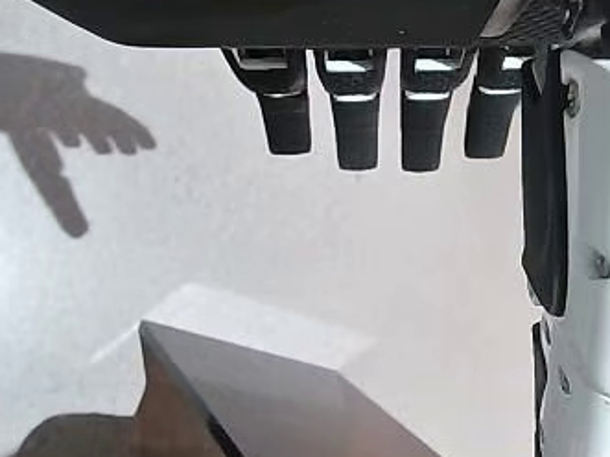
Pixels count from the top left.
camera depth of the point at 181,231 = 67 centimeters
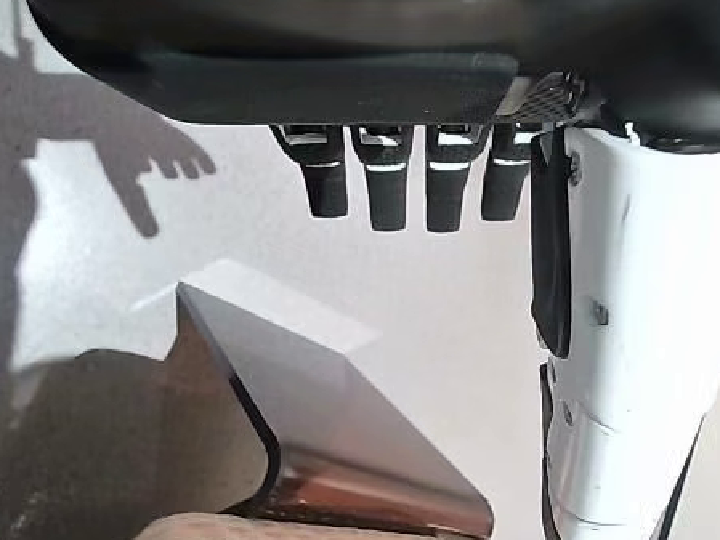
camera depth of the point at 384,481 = 42 centimeters
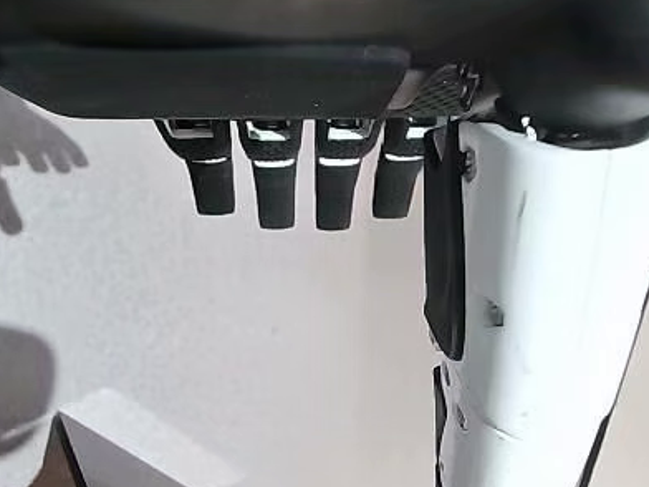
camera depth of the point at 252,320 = 79 centimeters
